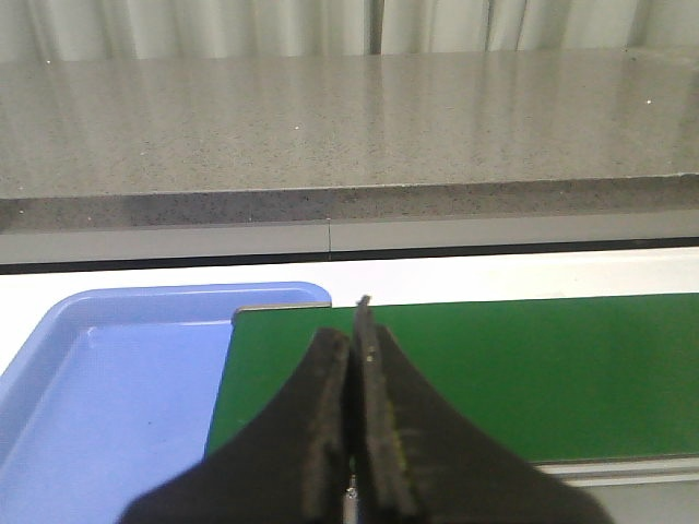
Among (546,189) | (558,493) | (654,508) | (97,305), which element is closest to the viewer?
(558,493)

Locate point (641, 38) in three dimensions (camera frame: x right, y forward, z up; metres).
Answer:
(0.616, 1.142, 0.421)

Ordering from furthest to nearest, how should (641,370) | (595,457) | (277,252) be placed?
(277,252), (641,370), (595,457)

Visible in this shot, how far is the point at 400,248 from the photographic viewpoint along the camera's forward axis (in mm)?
616

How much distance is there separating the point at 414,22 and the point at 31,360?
0.959 meters

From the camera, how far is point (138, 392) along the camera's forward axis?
447 millimetres

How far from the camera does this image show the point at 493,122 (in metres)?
0.735

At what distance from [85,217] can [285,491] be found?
1.905 feet

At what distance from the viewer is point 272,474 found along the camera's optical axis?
0.067 metres

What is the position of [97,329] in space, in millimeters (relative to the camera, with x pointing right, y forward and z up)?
(-241, 515, -87)

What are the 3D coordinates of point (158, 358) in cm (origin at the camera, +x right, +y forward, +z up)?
(-17.1, 48.1, -10.8)

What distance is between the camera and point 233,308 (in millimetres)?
520

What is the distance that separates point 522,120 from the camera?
74.1cm

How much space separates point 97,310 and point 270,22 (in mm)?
789

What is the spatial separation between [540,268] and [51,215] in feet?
1.740

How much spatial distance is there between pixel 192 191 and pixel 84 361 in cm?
19.3

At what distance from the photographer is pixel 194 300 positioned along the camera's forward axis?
1.692 feet

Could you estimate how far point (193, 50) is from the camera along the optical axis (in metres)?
1.127

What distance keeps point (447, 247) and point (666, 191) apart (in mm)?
238

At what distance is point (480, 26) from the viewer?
111.6cm

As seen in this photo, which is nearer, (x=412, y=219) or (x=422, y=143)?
(x=412, y=219)

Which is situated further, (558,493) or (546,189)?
(546,189)

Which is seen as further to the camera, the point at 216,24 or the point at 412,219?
the point at 216,24
